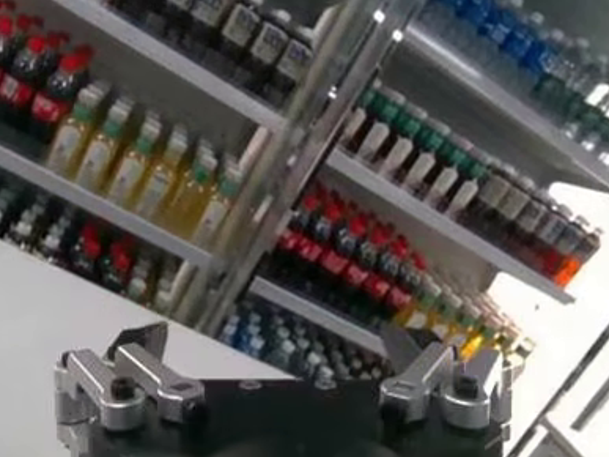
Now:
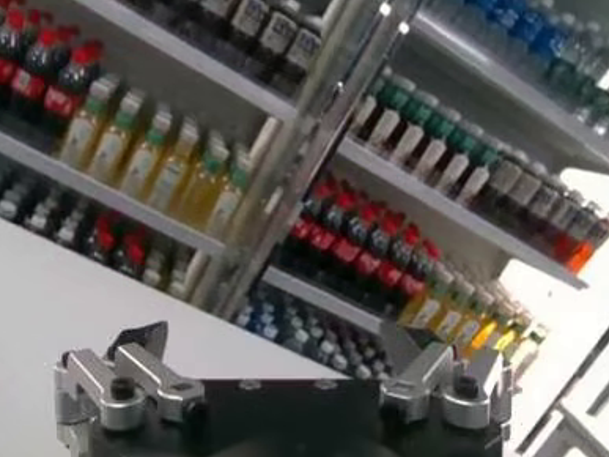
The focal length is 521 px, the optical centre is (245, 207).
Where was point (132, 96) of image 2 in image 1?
[121, 104]
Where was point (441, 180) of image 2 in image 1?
[429, 193]
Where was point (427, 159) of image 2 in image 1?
[416, 172]
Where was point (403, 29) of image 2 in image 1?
[394, 41]
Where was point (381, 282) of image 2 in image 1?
[369, 295]
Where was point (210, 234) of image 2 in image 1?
[197, 244]
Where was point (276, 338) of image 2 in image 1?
[262, 349]
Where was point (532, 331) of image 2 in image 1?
[519, 345]
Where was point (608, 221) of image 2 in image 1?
[595, 236]
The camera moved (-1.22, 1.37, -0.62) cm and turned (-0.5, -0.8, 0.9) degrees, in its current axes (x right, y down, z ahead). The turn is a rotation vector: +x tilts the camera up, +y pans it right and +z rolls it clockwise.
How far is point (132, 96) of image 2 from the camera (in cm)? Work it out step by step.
Match in image 1: (121, 104)
Lens distortion: small
Without the rotation = (121, 104) rotated by (0.5, 0.8, -0.9) degrees = (127, 102)
Disparity in y = 102 − 96 = 6 px, too small to triangulate
Depth by eye ≈ 121.9 cm
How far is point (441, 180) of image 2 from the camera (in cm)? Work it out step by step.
Match in image 1: (429, 193)
Lens distortion: small
Without the rotation = (429, 193) rotated by (0.5, 0.8, -0.9) degrees = (437, 185)
Disparity in y = 185 − 180 = 5 px, too small to triangulate
Depth by eye ≈ 134.1 cm
